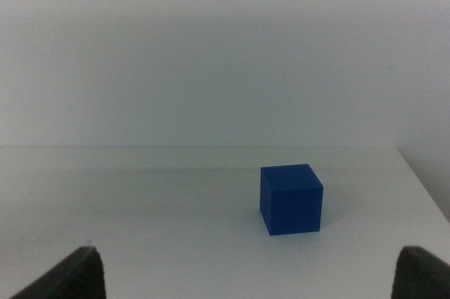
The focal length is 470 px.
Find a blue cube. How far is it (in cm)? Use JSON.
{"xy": [292, 188], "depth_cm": 43.8}
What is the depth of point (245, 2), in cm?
56.8
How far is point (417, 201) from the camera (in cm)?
52.0
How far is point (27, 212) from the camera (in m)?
0.509
